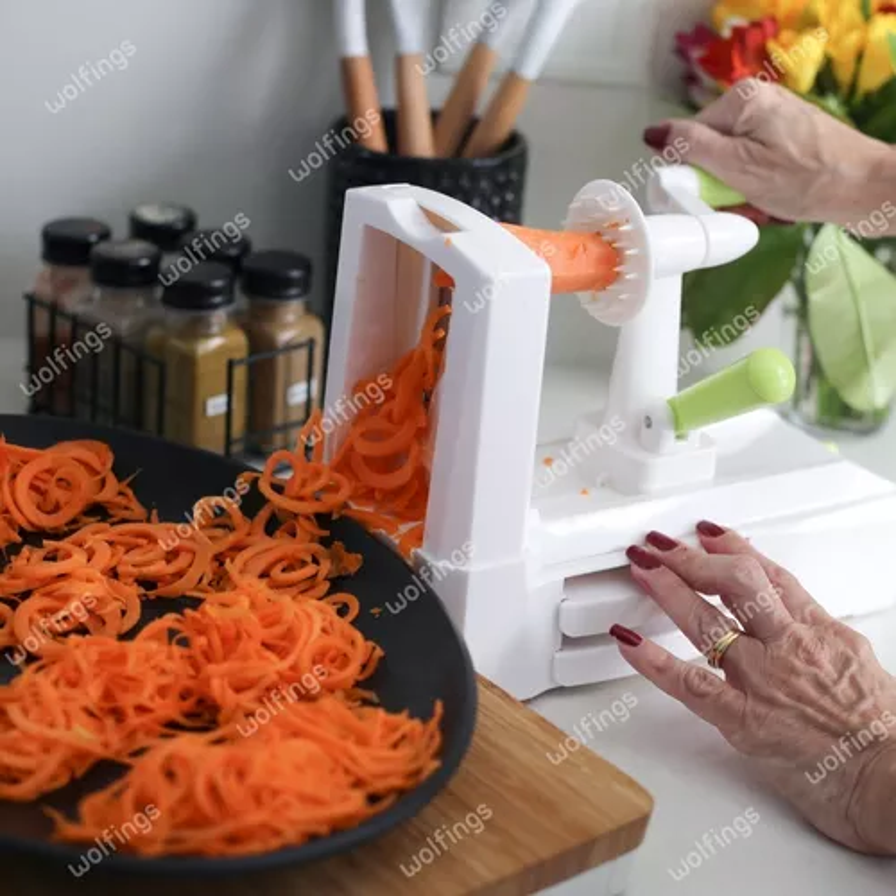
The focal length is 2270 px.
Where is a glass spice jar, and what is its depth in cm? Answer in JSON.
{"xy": [276, 334], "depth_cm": 120.0}
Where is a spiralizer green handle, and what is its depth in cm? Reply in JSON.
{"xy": [735, 391], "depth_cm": 100.8}
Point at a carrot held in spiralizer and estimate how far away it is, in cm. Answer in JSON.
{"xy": [565, 258], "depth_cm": 98.9}
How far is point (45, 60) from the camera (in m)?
1.252
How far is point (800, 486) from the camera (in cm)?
109.2
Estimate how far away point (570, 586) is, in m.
1.019
